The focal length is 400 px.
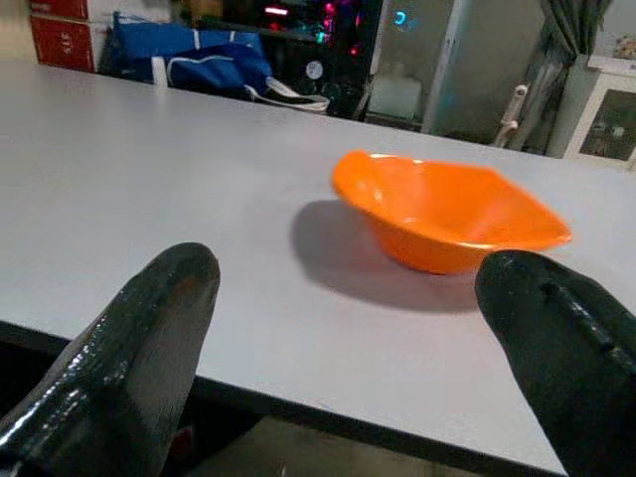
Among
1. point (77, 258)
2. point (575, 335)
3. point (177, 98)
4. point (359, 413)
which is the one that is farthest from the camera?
point (177, 98)

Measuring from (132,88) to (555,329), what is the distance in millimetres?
862

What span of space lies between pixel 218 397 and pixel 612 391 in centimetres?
17.3

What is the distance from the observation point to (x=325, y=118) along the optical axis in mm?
787

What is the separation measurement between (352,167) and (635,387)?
0.312 m

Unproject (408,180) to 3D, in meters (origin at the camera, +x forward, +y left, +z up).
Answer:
(0.395, -0.089, 0.052)

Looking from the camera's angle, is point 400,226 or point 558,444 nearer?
point 558,444

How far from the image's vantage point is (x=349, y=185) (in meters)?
0.334

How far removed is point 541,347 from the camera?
78 mm

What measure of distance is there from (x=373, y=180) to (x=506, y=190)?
124 millimetres

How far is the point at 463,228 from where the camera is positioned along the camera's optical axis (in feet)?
1.236

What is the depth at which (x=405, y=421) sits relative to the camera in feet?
0.618

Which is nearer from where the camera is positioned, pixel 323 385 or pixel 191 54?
pixel 323 385

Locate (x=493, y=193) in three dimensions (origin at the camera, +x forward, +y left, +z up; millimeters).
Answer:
(378, -166, 38)

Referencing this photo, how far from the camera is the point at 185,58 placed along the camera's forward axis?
0.845 m

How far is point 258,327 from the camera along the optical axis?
0.766 feet

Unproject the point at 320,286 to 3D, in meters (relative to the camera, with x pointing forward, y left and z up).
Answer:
(0.277, -0.002, -0.037)

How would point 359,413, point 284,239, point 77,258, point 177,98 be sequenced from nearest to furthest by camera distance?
point 359,413, point 77,258, point 284,239, point 177,98

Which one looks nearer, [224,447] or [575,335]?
[575,335]

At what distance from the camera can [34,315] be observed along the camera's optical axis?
8.41 inches

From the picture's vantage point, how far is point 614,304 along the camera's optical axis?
69mm

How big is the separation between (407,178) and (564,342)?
33.5cm

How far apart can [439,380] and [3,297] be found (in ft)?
0.797
